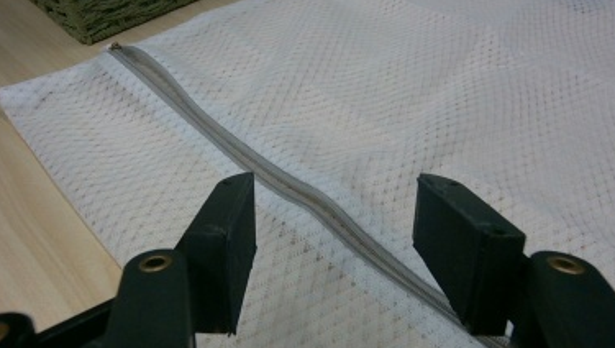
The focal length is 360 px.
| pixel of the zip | 286,181 |
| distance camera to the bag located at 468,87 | 25.3cm |
